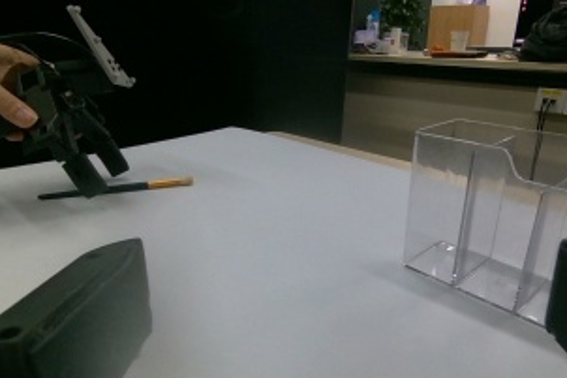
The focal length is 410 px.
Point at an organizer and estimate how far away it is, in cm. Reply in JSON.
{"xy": [519, 189], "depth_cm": 22.2}
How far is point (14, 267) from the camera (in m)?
0.303
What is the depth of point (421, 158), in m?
0.264
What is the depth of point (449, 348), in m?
0.223
